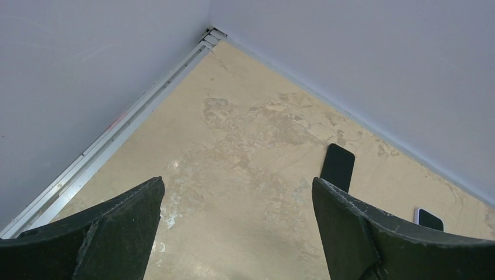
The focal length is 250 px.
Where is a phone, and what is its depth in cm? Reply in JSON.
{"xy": [337, 167], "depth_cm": 58.0}
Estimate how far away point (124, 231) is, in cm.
10.0
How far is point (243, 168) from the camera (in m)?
0.51
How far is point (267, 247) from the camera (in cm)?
45.8
